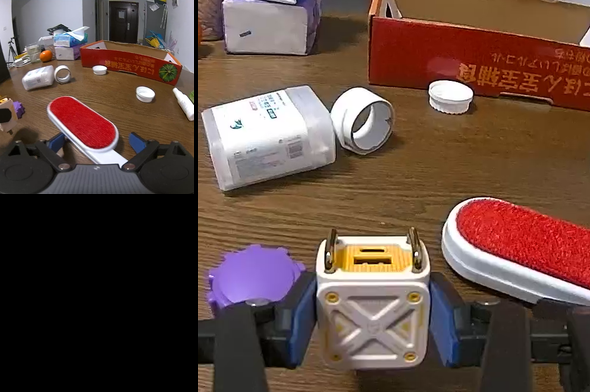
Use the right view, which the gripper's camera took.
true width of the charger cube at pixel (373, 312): 3 cm
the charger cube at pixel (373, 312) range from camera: 14 cm
